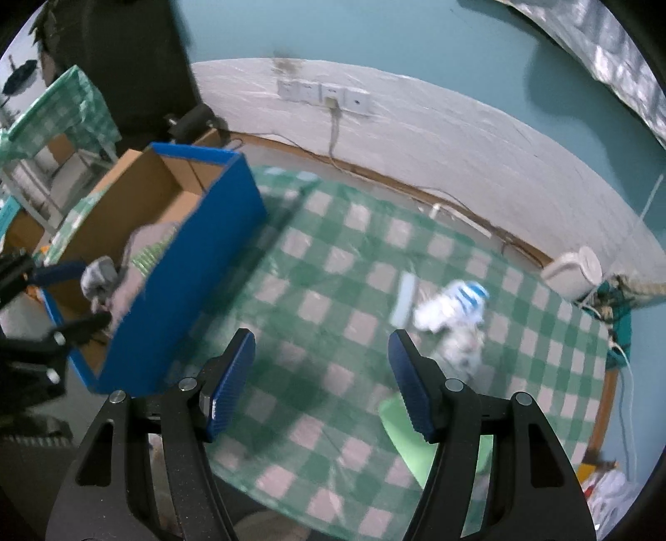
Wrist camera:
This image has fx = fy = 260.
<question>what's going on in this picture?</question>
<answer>a robot's black gripper is held over a table with a checkered cloth, with a few small items on it and a cardboard box at the left.</answer>
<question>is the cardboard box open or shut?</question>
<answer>open</answer>
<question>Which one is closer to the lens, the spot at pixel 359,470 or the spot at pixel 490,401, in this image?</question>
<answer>The spot at pixel 490,401.</answer>
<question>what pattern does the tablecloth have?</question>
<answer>green and white checks</answer>
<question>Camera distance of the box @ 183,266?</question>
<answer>9.3 inches.</answer>
